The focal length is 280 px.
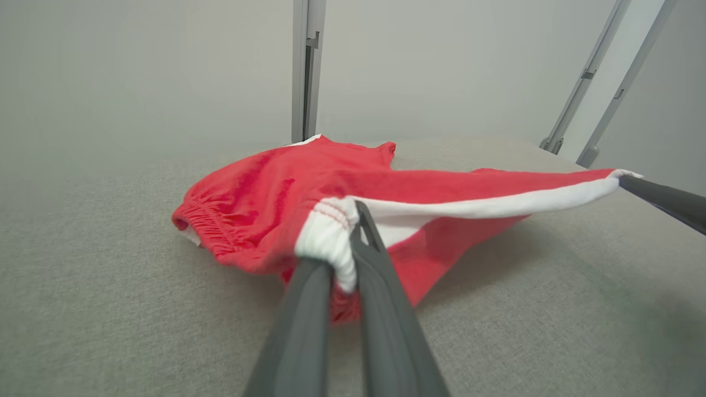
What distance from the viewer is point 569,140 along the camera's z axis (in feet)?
3.778

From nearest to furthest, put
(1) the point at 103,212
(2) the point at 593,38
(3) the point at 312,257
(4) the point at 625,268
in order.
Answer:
(3) the point at 312,257
(1) the point at 103,212
(4) the point at 625,268
(2) the point at 593,38

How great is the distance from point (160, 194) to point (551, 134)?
1373 millimetres

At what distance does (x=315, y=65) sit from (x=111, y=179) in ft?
1.549

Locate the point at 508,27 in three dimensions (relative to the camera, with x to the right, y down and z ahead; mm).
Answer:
(443, -486, 759)

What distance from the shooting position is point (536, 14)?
768mm

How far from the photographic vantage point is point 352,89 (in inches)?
26.95

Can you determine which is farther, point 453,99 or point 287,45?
point 453,99

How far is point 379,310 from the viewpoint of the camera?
6.4 cm

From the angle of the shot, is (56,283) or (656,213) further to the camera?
(656,213)

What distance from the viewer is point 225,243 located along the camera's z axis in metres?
0.183

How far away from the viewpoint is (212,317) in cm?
17.2

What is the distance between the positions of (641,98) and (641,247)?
105.3 centimetres

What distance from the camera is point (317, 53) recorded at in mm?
607

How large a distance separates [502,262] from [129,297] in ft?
0.956

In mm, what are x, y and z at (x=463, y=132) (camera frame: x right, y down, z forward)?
(374, -222, 924)

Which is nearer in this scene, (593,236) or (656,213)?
(593,236)

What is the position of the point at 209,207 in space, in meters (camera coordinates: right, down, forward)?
(-0.107, 0.007, 0.204)

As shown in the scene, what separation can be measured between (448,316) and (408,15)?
678 millimetres

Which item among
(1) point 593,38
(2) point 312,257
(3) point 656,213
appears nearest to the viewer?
(2) point 312,257

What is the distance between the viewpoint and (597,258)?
0.908ft

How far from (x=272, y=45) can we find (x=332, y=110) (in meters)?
0.200

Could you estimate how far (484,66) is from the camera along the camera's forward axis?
80.1 centimetres
